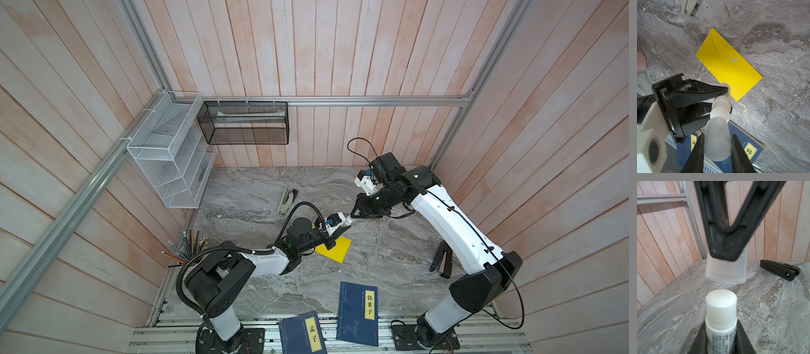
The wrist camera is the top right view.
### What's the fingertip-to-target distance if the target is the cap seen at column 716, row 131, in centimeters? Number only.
1.4

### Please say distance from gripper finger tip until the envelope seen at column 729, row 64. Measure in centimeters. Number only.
26.2

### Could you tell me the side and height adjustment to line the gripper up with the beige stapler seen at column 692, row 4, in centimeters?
left: 7.7, up: 15.2

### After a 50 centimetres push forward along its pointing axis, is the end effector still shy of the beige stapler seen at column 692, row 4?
No.

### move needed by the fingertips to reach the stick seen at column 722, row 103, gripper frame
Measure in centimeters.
right: 0.9, up: 0.8, forward: 4.1

